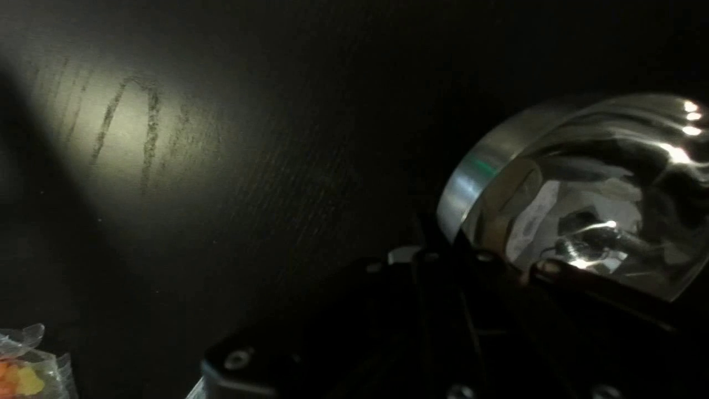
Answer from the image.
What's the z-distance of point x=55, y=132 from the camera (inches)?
Point x=55, y=132 sits about 12.5 inches away.

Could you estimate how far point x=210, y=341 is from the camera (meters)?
It's roughly 0.373 meters from the lens.

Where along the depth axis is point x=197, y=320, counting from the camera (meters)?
I'd estimate 0.366 meters.

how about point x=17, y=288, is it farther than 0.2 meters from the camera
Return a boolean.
True

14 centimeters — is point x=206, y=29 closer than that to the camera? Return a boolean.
False

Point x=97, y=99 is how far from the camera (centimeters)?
Somewhere near 30.7 centimeters.

